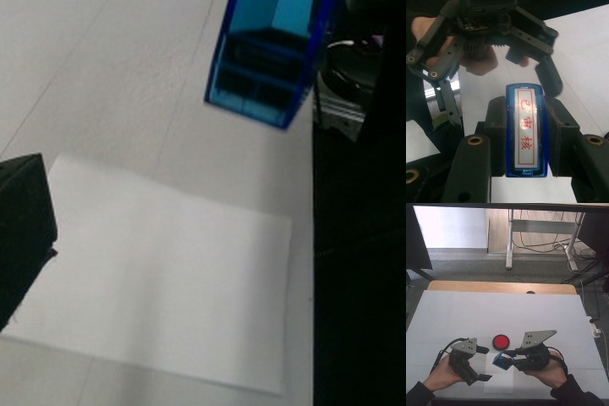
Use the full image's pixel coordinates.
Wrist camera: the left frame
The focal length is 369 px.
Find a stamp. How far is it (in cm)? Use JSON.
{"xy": [266, 58], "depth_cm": 11.9}
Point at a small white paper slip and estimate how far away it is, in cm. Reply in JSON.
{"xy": [164, 279], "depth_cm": 19.8}
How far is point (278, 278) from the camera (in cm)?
21.2
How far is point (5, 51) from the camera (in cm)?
27.2
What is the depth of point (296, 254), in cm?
22.5
